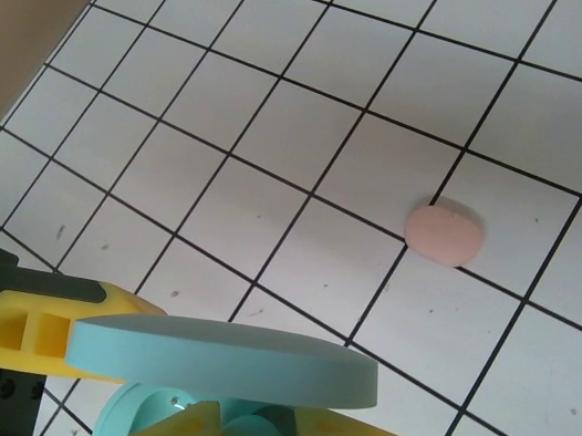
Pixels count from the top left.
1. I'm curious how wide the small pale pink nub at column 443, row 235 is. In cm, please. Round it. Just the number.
4
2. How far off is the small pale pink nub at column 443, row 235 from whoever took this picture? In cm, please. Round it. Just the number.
35
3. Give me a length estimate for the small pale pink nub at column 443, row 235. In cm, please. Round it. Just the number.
6
